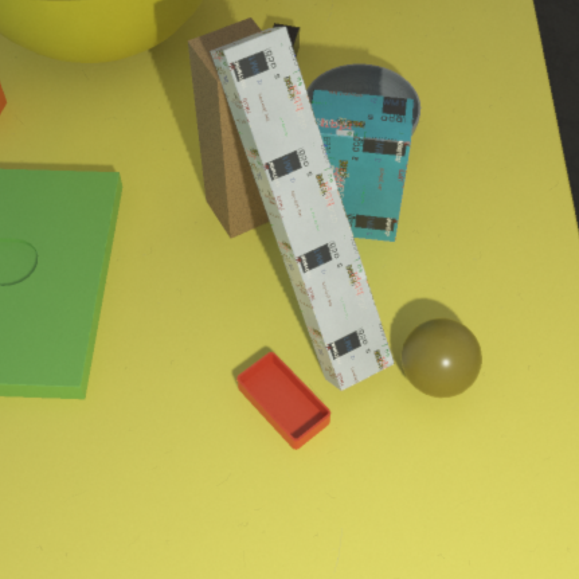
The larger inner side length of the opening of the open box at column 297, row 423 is 2.5in.
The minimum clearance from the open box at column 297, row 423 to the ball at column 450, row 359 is 2.3in.
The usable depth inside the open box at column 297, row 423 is 0.5in.
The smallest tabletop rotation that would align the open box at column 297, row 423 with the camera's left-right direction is 49 deg.
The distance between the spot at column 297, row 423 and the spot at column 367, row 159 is 7.7in.
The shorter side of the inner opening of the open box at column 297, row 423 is 1.2in.
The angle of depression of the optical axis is 57 deg.
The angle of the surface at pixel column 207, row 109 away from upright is 0 deg.
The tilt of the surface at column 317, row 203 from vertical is 40 deg.
